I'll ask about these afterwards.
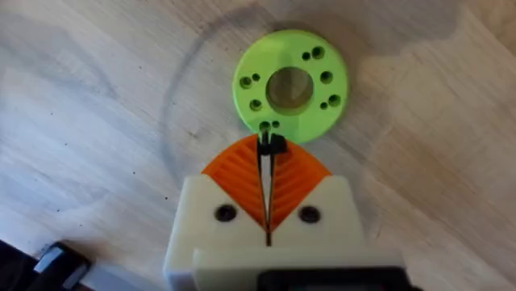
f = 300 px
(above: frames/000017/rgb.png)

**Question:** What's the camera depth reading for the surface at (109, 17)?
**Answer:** 23.5cm

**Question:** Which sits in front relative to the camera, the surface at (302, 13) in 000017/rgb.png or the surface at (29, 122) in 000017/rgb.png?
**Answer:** the surface at (302, 13) in 000017/rgb.png

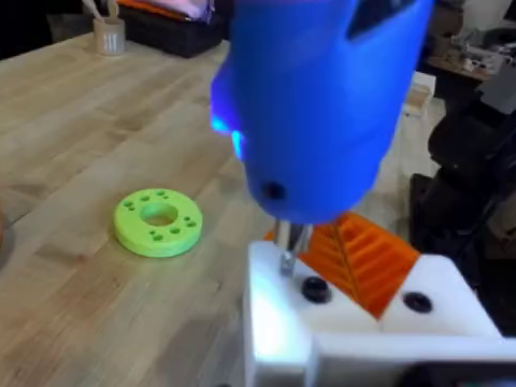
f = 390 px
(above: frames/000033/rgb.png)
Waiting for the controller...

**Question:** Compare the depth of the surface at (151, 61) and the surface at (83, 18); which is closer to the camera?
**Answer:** the surface at (151, 61)

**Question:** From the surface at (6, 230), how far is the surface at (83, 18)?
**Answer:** 211.8cm

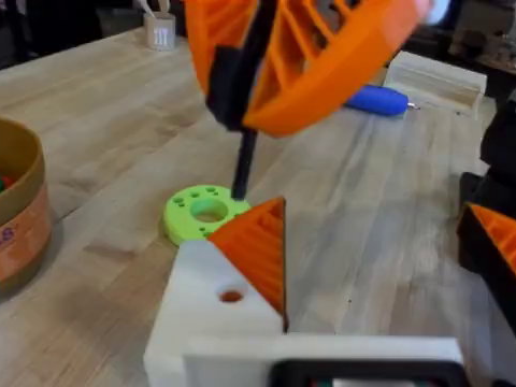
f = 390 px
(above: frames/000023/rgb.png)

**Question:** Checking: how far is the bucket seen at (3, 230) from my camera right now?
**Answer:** 28.0cm

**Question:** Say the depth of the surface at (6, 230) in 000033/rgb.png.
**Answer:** 35.6cm

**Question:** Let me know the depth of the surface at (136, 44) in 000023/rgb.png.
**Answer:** 79.0cm

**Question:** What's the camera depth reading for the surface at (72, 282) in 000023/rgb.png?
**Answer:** 33.5cm

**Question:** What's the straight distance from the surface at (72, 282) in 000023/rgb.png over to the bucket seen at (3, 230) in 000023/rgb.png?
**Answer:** 7.6cm

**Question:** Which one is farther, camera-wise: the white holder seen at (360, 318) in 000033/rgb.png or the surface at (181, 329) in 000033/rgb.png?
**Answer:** the surface at (181, 329) in 000033/rgb.png

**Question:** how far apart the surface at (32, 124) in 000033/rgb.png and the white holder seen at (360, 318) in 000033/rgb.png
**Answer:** 53.6cm

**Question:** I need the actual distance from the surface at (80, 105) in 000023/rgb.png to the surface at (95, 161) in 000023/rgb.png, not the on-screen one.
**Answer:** 14.5cm

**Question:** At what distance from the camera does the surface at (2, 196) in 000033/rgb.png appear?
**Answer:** 39.2cm

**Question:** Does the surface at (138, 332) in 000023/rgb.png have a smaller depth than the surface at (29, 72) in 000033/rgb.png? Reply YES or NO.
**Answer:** YES

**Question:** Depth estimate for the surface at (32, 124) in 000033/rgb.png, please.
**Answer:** 51.2cm

